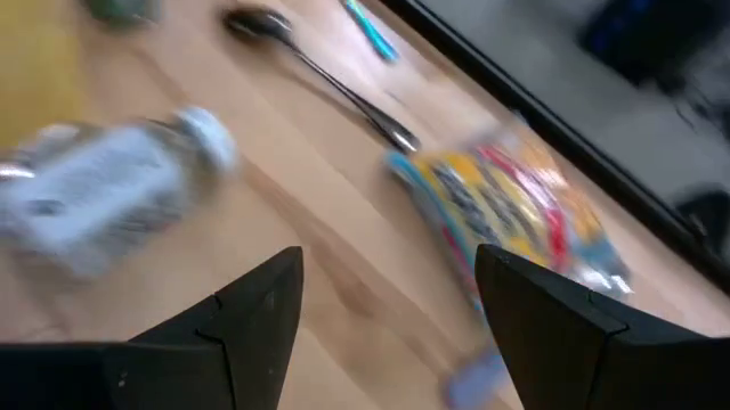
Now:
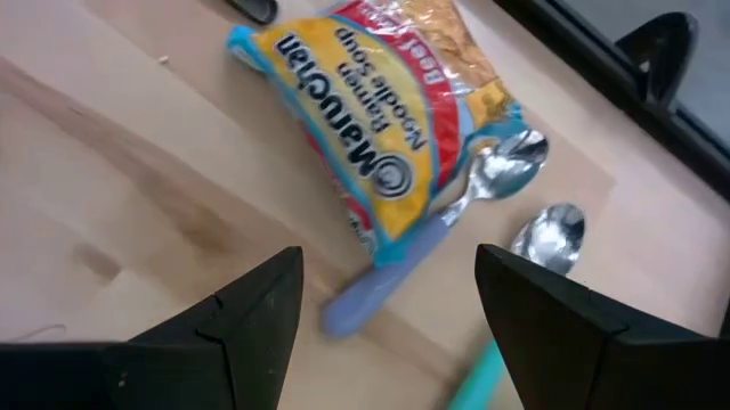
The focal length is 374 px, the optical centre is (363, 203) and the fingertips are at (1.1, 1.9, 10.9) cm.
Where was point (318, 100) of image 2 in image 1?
[463, 209]
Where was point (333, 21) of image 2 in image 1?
[473, 157]
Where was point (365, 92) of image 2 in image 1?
[500, 210]
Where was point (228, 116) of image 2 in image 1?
[382, 216]
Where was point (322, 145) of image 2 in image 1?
[458, 240]
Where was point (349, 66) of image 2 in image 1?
[487, 190]
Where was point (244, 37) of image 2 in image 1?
[404, 160]
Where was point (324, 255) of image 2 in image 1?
[447, 336]
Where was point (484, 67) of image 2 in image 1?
[583, 206]
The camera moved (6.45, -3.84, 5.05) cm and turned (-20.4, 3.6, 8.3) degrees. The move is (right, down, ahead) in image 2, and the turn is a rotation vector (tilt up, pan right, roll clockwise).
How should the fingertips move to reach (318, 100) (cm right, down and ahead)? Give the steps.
Match in image 1: (463, 209)
Lens distortion: small
With the camera's turn undone = (463, 209) rotated by (20.4, -3.6, -8.3) degrees = (434, 58)
Disparity in x = 434 - 318 = 116 px
Pixels from centre = 434 - 363 = 71 px
Depth = (focal length * move right - pixels from centre * move ahead) / disparity = (374 * 6.45 - 71 * 5.05) / 116 = (2412.3 - 358.55) / 116 = 2053.75 / 116 = 17.7 cm
Right of the camera = (x - centre x) * depth / focal length = (318 - 363) * 17.7 / 374 = -2.1 cm
Down from the camera = (y - centre y) * depth / focal length = (100 - 203) * 17.7 / 374 = -4.9 cm
From the fingertips = (right, down, depth) - fingertips = (-2.1, -4.9, 17.7) - (1.1, 1.9, 10.9) = (-3.2, -6.8, 6.8) cm
Between the fingers? no
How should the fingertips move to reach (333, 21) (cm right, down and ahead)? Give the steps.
Match in image 1: (473, 157)
Lens distortion: small
With the camera's turn undone = (473, 157) rotated by (20.4, -3.6, -8.3) degrees = (441, -5)
Disparity in x = 441 - 333 = 108 px
Pixels from centre = 441 - 363 = 78 px
Depth = (focal length * move right - pixels from centre * move ahead) / disparity = (374 * 6.45 - 78 * 5.05) / 108 = (2412.3 - 393.9) / 108 = 2018.4 / 108 = 18.7 cm
Right of the camera = (x - centre x) * depth / focal length = (333 - 363) * 18.7 / 374 = -1.5 cm
Down from the camera = (y - centre y) * depth / focal length = (21 - 203) * 18.7 / 374 = -9.1 cm
From the fingertips = (right, down, depth) - fingertips = (-1.5, -9.1, 18.7) - (1.1, 1.9, 10.9) = (-2.6, -11.0, 7.8) cm
Between the fingers? no
